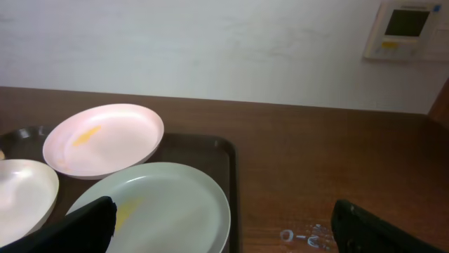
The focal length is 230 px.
How far above or below the gripper's pointing line is the white plate at (173, 213) in the wrist camera image?
Answer: 150 mm down
After a 160 mm push forward along its pointing axis, is the end effector still shy of the tray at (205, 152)?
Answer: yes
If the hand keeps moving straight where it points, how far until the fingertips are level with the white plate at (173, 213)?
Answer: ~144 mm
If you want to line up with the tray, is it a left or a right move?
Answer: left
How big is the sideways gap from the hand to the white plate at (173, 213), and which way?
Answer: 63 mm to the left
